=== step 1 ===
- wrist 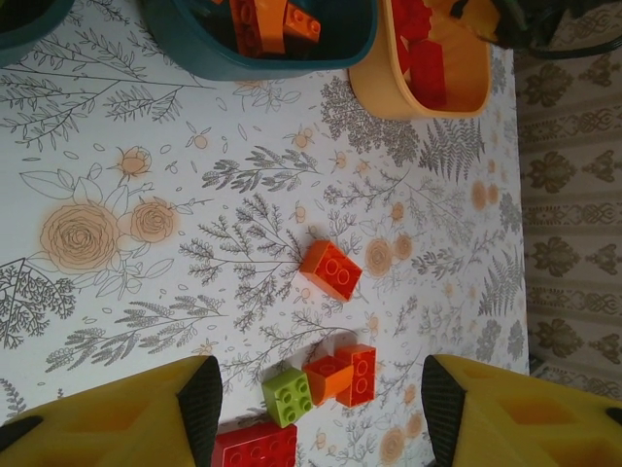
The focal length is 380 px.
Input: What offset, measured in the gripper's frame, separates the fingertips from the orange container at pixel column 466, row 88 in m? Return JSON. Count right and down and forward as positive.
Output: {"right_m": 0.160, "down_m": -0.037, "forward_m": 0.361}
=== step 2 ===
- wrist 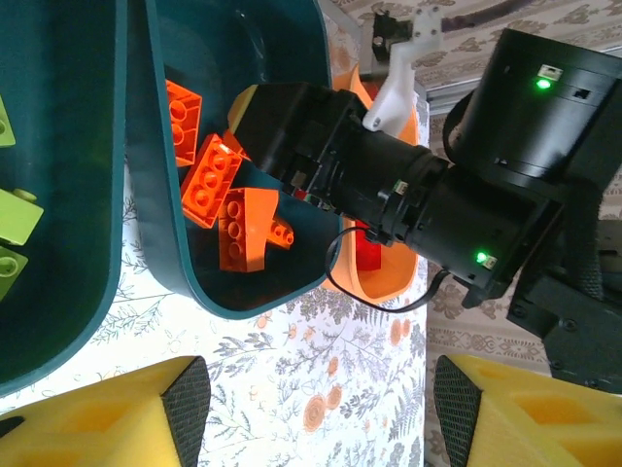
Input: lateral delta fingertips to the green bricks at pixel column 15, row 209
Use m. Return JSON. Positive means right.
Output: {"right_m": -0.137}
